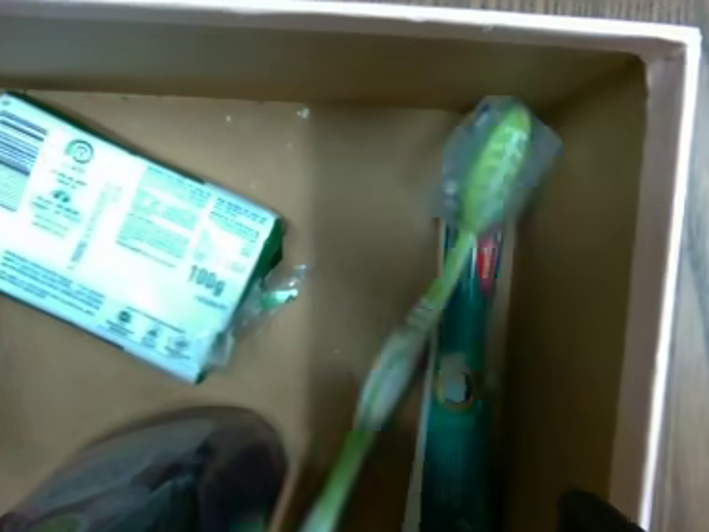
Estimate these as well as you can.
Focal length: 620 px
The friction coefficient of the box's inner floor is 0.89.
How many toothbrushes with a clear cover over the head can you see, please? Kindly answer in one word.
One
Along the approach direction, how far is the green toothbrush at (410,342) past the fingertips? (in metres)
0.104 m
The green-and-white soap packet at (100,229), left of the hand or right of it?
left
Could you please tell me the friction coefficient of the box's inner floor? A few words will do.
It is 0.89.
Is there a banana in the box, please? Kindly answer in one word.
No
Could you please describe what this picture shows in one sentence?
A green toothbrush with a clear cover over its head is above an open box that holds a green-and-white packet, a dark green item and a dark object.
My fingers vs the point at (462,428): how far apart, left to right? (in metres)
0.026 m to the right
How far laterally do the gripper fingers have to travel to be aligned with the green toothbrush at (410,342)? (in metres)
0.009 m to the right
